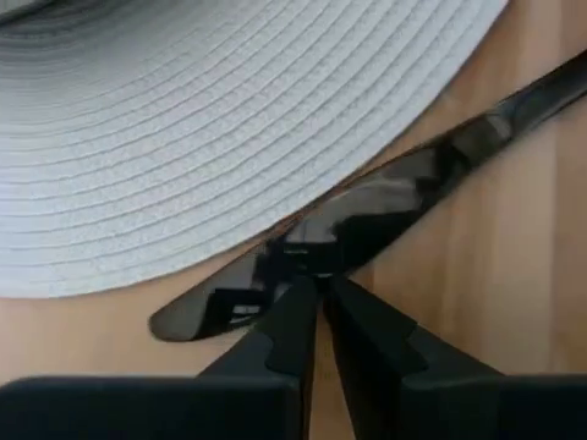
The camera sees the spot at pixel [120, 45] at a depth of 135 millimeters.
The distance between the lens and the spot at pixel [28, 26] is 143 millimeters.
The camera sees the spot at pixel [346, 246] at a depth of 107 millimeters.
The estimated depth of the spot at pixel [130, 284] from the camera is 122 millimeters.
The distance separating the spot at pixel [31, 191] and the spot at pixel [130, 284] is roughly 50 millimeters.
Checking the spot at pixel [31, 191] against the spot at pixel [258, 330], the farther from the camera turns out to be the spot at pixel [31, 191].
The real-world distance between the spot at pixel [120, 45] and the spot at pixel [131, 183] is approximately 50 millimeters.
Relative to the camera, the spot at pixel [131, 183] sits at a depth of 125 millimeters.
